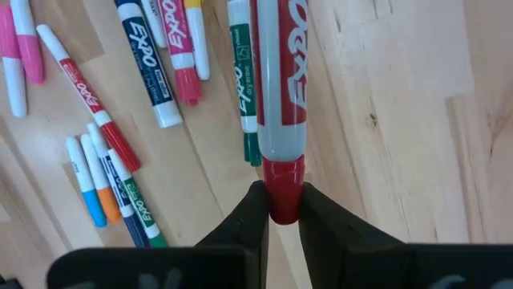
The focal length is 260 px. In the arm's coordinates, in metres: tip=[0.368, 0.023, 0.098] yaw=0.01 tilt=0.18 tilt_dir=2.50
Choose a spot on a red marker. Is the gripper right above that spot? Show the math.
Red marker: at (111, 132)
Going straight down, the gripper lands at: (282, 190)
Offset right in the image: about -0.151 m
Offset up in the image: about 0.002 m
Image right, in the arm's axes = (cos(yaw), sin(yaw)) = (cos(0.01), sin(0.01)) = (1.000, 0.010)
Image up, in the arm's axes = (-sin(yaw), cos(yaw)) = (-0.010, 1.000)
Move = offset right * image right + offset up * image up = -0.151 * (1.000, 0.010) + 0.002 * (-0.010, 1.000) = (-0.151, 0.000) m
Target = tip + move = (0.368, 0.023) + (-0.151, 0.000) = (0.217, 0.023) m
Length of the move = sqrt((-0.151)^2 + 0.000^2) = 0.151 m
Lined up (within 0.02 m)? 0.151 >= 0.02, so no
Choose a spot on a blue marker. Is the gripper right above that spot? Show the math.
Blue marker: at (131, 14)
Going straight down, the gripper lands at: (282, 190)
Offset right in the image: about -0.116 m
Offset up in the image: about 0.090 m
Image right, in the arm's axes = (cos(yaw), sin(yaw)) = (cos(0.01), sin(0.01)) = (1.000, 0.010)
Image up, in the arm's axes = (-sin(yaw), cos(yaw)) = (-0.010, 1.000)
Move = offset right * image right + offset up * image up = -0.116 * (1.000, 0.010) + 0.090 * (-0.010, 1.000) = (-0.117, 0.089) m
Target = tip + move = (0.368, 0.023) + (-0.117, 0.089) = (0.251, 0.112) m
Length of the move = sqrt((-0.117)^2 + 0.089^2) = 0.147 m
Lined up (within 0.02 m)? 0.147 >= 0.02, so no
